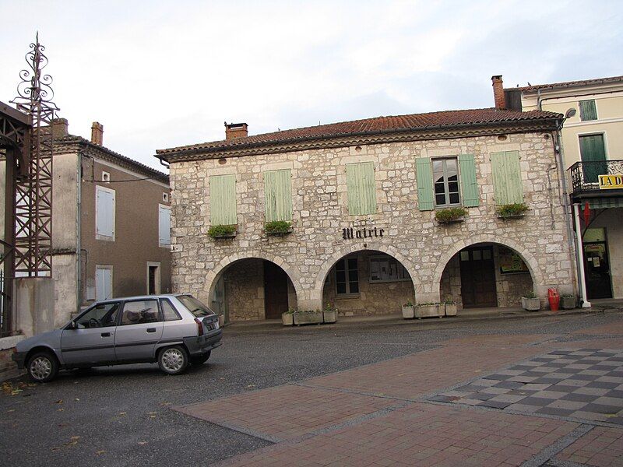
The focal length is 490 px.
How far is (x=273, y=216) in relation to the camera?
1689 centimetres

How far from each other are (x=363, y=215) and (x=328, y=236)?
4.50ft

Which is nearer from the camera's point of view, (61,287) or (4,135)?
(4,135)

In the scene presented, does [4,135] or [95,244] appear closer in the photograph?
[4,135]

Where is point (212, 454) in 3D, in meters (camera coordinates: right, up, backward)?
(-0.86, -1.92, -4.28)

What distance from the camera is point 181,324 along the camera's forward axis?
827 cm

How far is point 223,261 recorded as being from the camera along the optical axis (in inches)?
666

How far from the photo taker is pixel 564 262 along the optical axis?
15953 mm

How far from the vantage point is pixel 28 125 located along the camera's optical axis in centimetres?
1007

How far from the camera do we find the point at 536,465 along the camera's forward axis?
3.59 metres

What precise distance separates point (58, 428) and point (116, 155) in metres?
16.1

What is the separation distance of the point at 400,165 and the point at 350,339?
687 cm

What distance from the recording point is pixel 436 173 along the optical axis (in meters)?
16.6

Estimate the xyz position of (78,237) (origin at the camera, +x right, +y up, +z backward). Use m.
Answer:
(-8.44, -0.13, -17.83)

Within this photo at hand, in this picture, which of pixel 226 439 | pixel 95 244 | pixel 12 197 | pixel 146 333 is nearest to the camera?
pixel 226 439

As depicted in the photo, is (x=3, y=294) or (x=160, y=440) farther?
(x=3, y=294)

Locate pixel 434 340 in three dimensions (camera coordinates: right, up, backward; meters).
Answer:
(2.78, -2.41, -11.09)

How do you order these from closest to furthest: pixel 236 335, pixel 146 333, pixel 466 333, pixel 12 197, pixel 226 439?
pixel 226 439 → pixel 146 333 → pixel 12 197 → pixel 466 333 → pixel 236 335

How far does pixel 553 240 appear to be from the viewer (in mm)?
16016

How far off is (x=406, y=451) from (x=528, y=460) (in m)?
0.92

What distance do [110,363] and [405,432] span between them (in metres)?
5.71

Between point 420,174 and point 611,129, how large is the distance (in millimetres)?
7797

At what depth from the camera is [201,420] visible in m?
5.36
